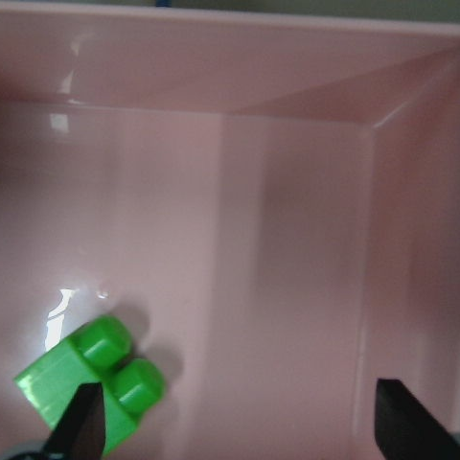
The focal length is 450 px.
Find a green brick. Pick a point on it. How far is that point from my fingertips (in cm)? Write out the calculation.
Where the fingertips would meet: at (237, 391), depth: about 16.0 cm
Green brick: at (73, 377), depth: about 24.1 cm
Forward = object depth - fingertip depth = 24.1 - 16.0 = 8.1 cm
Right of the fingertips: about -8.3 cm
Down from the fingertips: about 2.1 cm
Total distance = sqrt(forward^2 + right^2 + down^2) = sqrt(8.1^2 + (-8.3)^2 + 2.1^2) = 11.8 cm
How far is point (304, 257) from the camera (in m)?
0.264
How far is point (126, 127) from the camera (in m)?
0.267
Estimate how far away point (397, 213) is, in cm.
22.8
